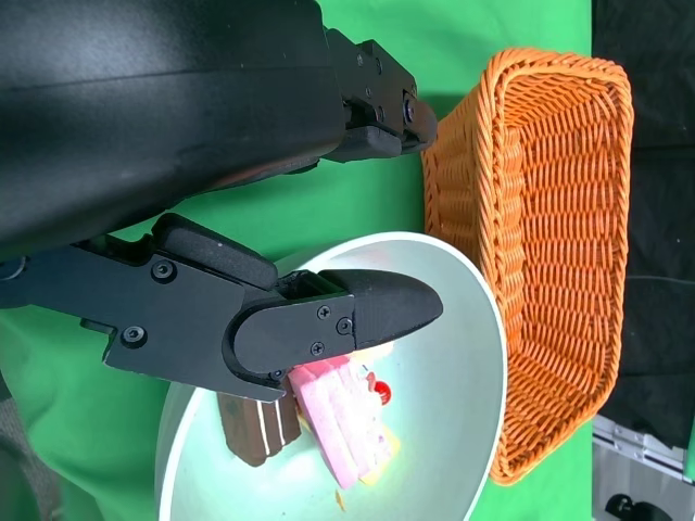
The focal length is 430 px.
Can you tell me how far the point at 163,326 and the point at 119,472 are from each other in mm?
166

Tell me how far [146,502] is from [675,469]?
1042mm

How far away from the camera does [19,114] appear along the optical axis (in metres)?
0.055

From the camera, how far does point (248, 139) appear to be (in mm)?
79

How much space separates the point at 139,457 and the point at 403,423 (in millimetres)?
169

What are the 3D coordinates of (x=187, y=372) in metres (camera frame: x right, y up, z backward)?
(-0.040, -0.026, -0.100)

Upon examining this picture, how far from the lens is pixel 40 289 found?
0.080 meters

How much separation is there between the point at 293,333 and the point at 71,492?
0.180 m

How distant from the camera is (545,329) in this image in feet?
1.346

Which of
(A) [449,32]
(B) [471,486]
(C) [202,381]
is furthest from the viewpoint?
(A) [449,32]

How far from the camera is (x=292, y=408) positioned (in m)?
0.233

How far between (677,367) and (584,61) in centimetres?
77.7

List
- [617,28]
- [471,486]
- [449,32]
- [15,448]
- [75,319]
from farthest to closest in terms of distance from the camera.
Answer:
1. [617,28]
2. [15,448]
3. [449,32]
4. [471,486]
5. [75,319]

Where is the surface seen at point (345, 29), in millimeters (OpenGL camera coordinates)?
(-6, 150, -272)

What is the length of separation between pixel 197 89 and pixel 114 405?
0.640ft

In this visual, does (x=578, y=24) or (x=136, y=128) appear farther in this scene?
(x=578, y=24)

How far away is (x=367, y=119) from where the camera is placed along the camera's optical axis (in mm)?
140

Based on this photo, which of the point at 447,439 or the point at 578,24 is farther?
the point at 578,24

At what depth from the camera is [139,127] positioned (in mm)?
65

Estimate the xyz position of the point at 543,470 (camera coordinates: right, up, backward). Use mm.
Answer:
(227, -252, -507)

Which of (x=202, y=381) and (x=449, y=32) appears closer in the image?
(x=202, y=381)

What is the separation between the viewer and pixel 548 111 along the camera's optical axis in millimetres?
346

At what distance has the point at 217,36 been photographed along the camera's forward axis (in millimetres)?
73
